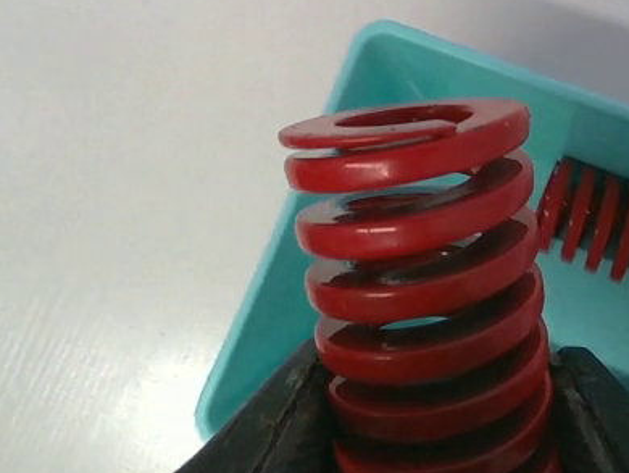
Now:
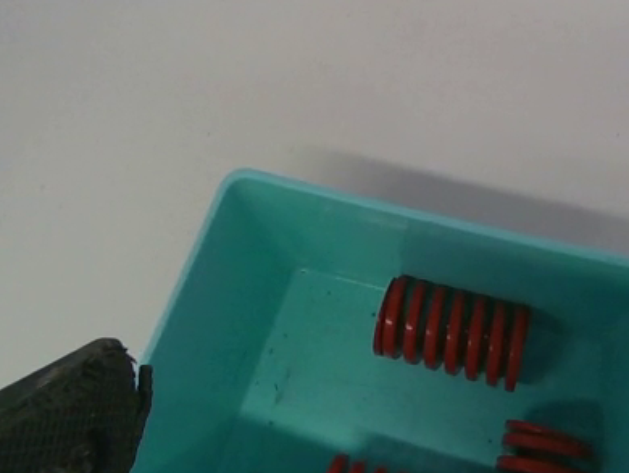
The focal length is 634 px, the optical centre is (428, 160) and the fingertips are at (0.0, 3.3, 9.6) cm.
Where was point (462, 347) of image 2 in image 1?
out of view
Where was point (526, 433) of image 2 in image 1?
out of view
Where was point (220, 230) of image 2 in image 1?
[354, 92]
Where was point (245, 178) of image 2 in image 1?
[386, 34]
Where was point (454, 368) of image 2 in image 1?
[621, 276]
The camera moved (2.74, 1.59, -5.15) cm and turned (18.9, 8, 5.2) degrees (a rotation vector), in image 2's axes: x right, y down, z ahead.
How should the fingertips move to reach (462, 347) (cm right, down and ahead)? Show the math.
Same point in image 1: out of view, so can't triangulate
Depth ~ 21.9 cm
Right of the camera = (x - centre x) * depth / focal length = (462 - 428) * 21.9 / 634 = 1.2 cm
Down from the camera = (y - centre y) * depth / focal length = (347 - 160) * 21.9 / 634 = 6.5 cm
Offset = (right, down, depth) - fingertips = (1.2, 6.5, 21.9) - (0.0, 3.3, 9.6) = (1.2, 3.2, 12.3) cm
Is that point where the fingertips would close? no
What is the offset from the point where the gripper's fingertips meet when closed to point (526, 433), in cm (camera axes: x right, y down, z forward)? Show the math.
Same point in image 1: out of view, so can't triangulate
Depth ~ 20.2 cm
Right of the camera = (x - centre x) * depth / focal length = (526 - 428) * 20.2 / 634 = 3.1 cm
Down from the camera = (y - centre y) * depth / focal length = (433 - 160) * 20.2 / 634 = 8.7 cm
Offset = (right, down, depth) - fingertips = (3.1, 8.7, 20.2) - (0.0, 3.3, 9.6) = (3.1, 5.4, 10.6) cm
Is that point where the fingertips would close? no
